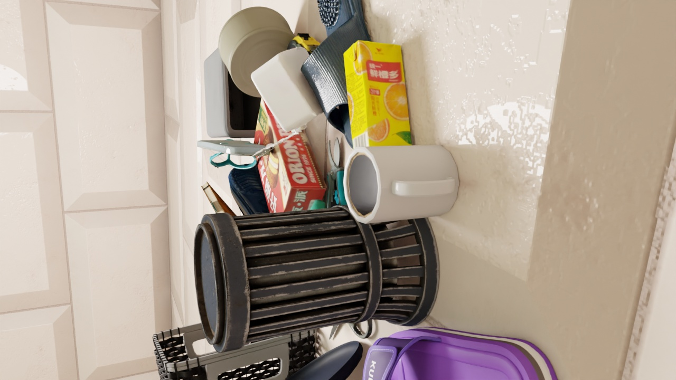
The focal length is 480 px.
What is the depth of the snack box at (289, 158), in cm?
80.7
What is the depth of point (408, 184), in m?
0.436
